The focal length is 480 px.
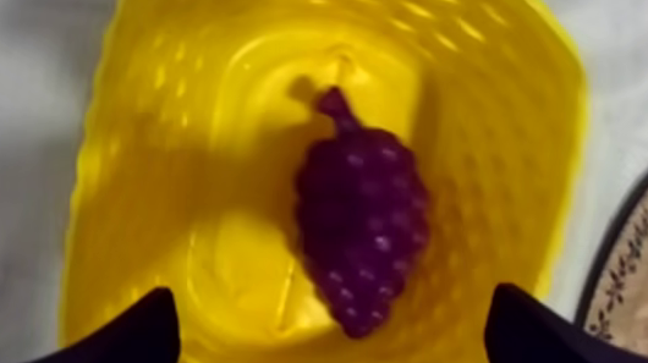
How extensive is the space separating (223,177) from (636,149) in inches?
11.06

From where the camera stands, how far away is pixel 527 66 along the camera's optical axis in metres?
0.189

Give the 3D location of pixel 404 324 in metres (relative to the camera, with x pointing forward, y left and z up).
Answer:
(0.242, -0.043, -0.076)

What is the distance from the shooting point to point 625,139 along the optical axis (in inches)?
11.13

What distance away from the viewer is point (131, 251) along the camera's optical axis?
0.212m

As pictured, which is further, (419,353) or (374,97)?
(374,97)

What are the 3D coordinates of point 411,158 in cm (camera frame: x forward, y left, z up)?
(24.0, -4.5, 1.2)

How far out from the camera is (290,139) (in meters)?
0.266

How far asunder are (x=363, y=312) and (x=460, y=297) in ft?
0.169

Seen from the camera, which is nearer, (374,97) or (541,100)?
(541,100)

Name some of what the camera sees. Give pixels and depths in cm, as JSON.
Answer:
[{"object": "yellow basket", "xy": [158, 116], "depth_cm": 21.9}]

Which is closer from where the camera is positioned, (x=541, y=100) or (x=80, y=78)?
(x=541, y=100)

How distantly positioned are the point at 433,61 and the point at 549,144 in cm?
9.0

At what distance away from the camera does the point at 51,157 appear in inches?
10.28

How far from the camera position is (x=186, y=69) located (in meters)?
0.232

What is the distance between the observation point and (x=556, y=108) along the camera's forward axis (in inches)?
7.02

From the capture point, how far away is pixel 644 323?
0.291 meters

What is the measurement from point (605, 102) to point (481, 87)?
0.427 feet
